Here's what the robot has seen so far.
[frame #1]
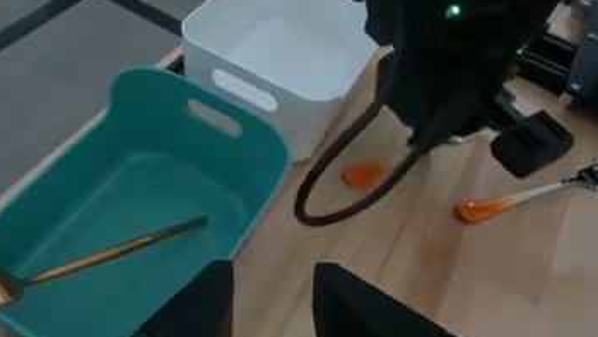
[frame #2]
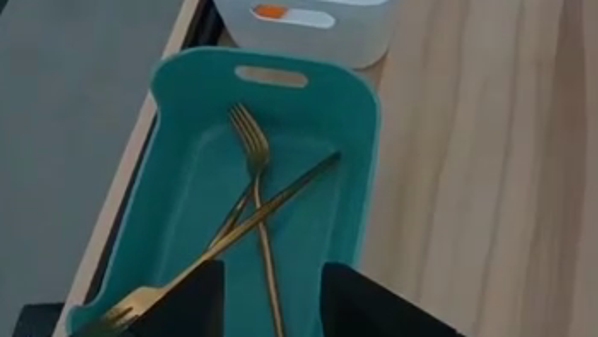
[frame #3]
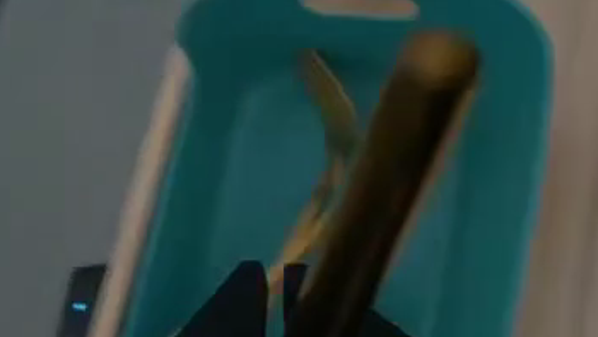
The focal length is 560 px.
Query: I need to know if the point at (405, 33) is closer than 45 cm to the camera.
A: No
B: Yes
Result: B
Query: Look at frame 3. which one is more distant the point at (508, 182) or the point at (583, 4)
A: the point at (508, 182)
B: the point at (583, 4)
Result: B
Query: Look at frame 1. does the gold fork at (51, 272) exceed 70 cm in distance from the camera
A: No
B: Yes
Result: A
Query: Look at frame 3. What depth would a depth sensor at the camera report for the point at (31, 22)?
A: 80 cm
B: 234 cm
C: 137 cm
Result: C
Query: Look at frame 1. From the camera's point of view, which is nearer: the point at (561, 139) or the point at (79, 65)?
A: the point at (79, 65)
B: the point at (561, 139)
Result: B
